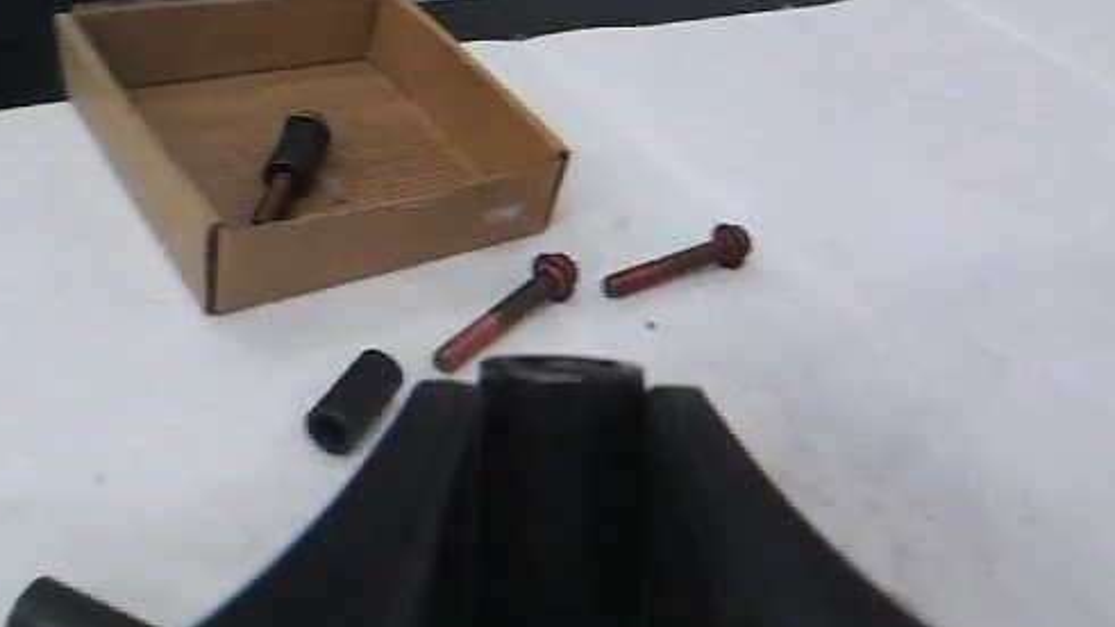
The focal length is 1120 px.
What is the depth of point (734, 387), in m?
0.417
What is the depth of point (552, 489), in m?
0.107
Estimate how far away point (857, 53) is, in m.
0.713
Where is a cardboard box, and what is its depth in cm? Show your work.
Location: (185, 85)
Edges: (117, 168), (489, 75)
Size in the image = sqrt((489 - 117)**2 + (168 - 75)**2) = 383 px
True size ~ 15.8 cm
Distance = focal length * true size / size in the image = 1120 * 15.8 / 383 = 46.2 cm
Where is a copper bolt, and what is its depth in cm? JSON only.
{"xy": [730, 248], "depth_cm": 47.3}
